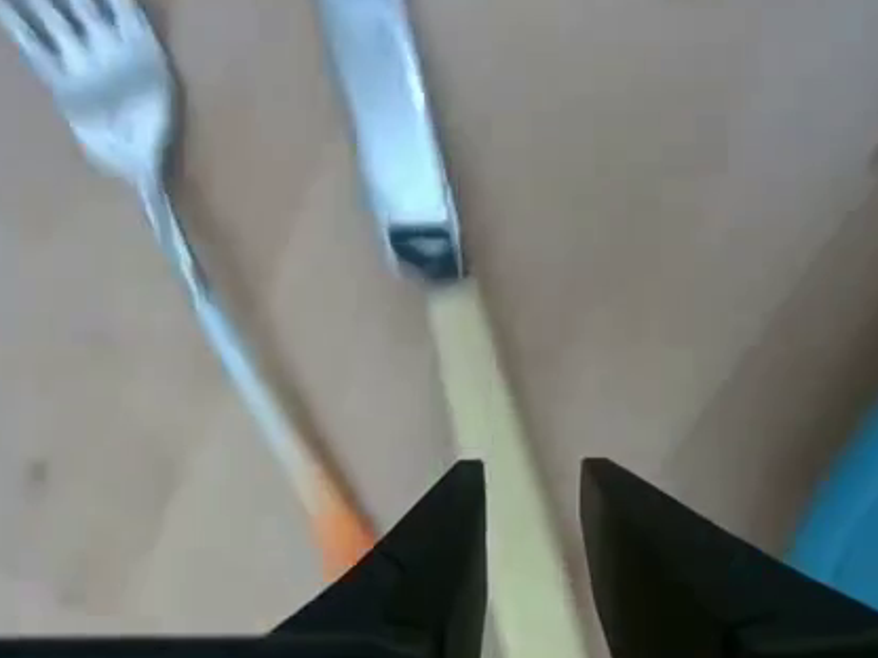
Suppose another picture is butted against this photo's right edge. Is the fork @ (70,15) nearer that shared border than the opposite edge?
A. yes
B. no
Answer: B
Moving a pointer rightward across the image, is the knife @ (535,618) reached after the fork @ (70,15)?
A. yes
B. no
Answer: A
